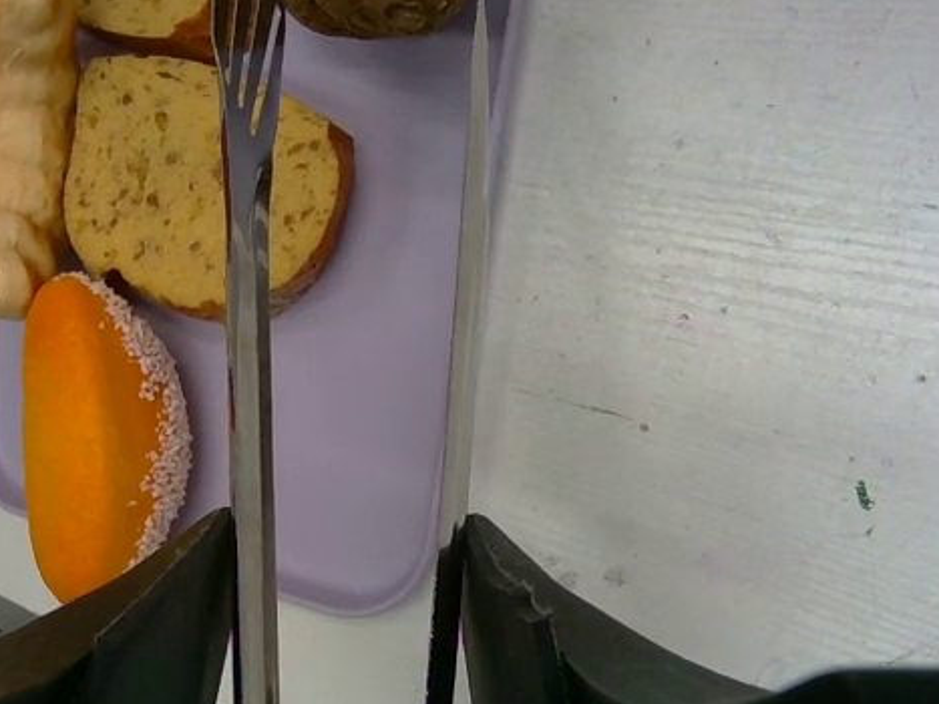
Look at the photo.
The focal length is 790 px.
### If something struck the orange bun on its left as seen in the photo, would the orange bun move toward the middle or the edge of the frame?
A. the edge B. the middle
B

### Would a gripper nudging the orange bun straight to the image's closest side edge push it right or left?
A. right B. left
B

